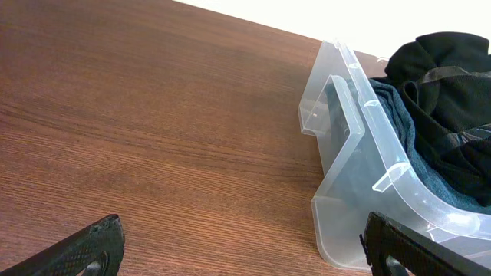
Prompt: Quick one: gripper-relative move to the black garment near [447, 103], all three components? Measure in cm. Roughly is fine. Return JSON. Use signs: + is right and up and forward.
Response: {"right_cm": 19, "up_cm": 0, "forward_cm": 15}

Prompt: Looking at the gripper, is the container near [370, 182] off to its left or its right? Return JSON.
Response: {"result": "right"}

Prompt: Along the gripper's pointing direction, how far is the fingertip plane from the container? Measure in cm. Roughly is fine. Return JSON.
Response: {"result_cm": 7}

